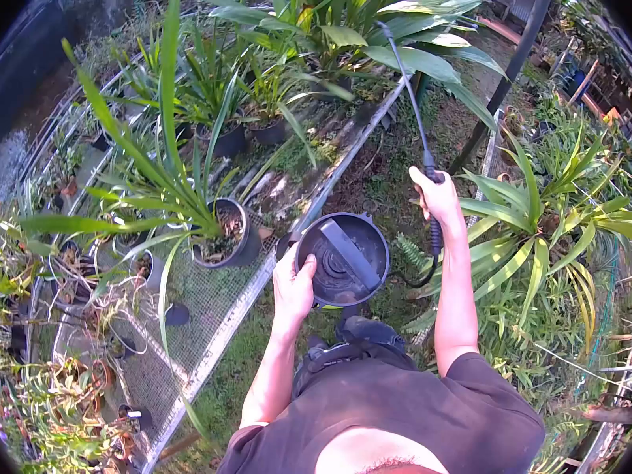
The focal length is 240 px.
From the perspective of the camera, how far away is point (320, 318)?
4.530ft

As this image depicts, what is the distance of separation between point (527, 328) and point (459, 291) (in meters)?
0.503

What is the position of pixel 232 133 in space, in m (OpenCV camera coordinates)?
(-0.373, -0.465, 0.979)

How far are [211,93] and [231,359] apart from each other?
1394 mm

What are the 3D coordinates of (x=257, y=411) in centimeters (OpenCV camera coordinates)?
(-9.9, 29.7, 32.8)

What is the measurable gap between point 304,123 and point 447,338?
0.965 m

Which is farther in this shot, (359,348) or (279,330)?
(359,348)

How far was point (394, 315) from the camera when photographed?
141.2 centimetres

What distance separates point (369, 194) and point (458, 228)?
1.217 m

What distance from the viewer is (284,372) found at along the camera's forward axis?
0.353m

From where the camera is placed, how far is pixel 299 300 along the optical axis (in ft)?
1.094

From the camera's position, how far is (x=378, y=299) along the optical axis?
141.9 centimetres

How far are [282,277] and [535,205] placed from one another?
1.961ft

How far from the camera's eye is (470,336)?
0.335m

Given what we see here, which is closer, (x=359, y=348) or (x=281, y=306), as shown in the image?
(x=281, y=306)

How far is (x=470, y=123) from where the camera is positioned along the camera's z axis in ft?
5.619

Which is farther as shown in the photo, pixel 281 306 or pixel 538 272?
pixel 538 272

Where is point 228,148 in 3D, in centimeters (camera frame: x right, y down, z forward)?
(-38.5, -39.0, 96.9)

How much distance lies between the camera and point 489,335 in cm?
53.5

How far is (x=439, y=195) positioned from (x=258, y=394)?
0.436 m

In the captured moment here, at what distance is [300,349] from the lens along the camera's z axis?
1377 millimetres
